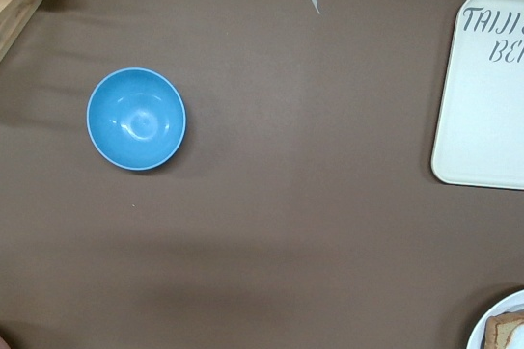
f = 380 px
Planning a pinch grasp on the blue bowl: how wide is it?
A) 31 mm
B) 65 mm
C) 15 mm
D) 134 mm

D

